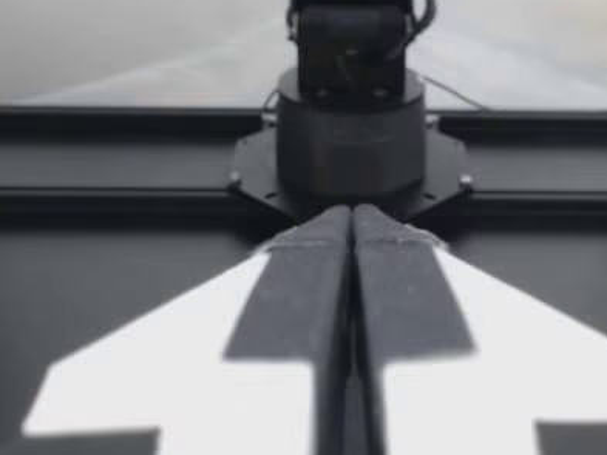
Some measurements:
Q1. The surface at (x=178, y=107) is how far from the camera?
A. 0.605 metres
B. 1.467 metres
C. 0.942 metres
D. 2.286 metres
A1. C

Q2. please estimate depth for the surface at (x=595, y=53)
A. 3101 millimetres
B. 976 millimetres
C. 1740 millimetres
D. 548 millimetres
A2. B

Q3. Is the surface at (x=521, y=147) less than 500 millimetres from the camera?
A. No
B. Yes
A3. A

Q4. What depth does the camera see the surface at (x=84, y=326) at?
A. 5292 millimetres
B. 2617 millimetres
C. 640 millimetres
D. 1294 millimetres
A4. C

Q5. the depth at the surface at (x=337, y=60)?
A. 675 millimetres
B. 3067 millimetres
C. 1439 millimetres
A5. A

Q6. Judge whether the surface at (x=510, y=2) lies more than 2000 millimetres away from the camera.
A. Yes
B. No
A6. B

